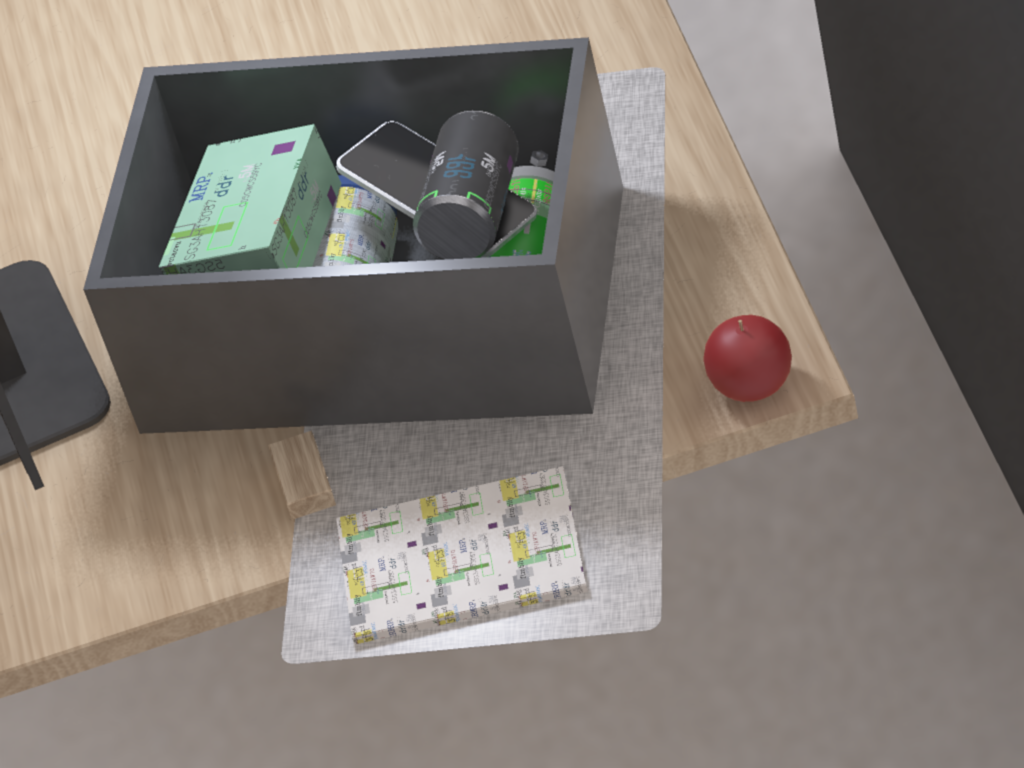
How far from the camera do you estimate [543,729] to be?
3849mm

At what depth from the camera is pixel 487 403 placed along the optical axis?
9.387ft

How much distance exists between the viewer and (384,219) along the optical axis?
2969 millimetres

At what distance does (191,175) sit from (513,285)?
424mm

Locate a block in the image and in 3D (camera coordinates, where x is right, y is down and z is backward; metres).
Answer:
(302,475), at (-0.167, 0.073, -2.842)

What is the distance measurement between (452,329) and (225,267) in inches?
7.52

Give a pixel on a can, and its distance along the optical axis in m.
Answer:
[466,186], 2.806 m

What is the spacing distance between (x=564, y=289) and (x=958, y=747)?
45.06 inches

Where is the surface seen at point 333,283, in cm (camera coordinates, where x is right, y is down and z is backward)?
(-13.9, -7.8, -277.9)

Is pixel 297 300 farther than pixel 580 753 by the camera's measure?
No

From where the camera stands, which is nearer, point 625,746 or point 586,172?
point 586,172

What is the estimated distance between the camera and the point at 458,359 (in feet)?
9.275

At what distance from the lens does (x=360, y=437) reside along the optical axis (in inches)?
113.66

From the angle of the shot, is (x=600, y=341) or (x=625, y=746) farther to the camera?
(x=625, y=746)

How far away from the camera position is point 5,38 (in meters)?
3.329

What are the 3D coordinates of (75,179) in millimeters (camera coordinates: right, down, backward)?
(-387, -181, -3172)

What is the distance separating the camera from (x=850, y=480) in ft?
13.156

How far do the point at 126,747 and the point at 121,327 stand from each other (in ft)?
3.908

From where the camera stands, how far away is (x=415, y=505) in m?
2.812
